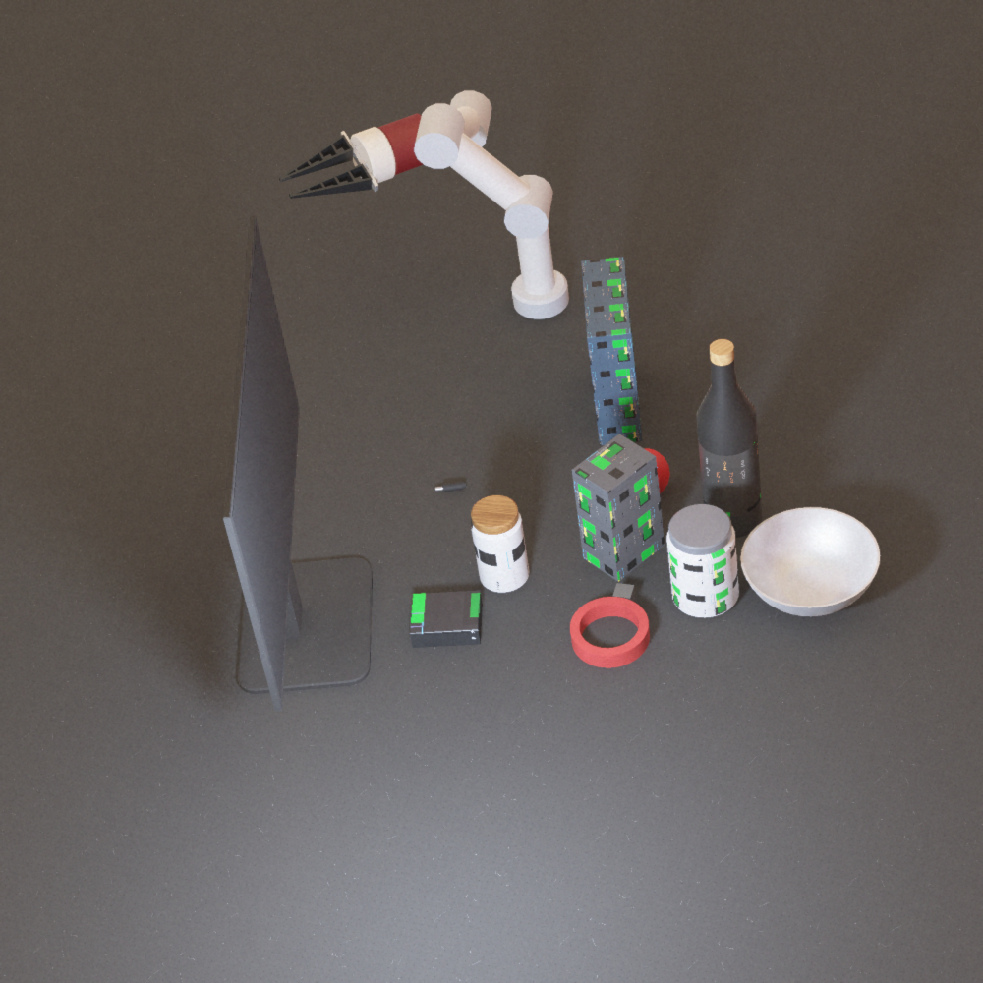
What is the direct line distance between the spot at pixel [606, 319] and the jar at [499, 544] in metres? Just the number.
0.35
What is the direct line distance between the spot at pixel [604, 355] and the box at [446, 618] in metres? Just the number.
0.42
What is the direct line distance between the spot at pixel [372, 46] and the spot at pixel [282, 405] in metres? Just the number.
1.17
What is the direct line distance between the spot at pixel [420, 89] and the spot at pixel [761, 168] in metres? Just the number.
0.60
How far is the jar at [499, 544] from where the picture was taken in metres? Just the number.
3.23
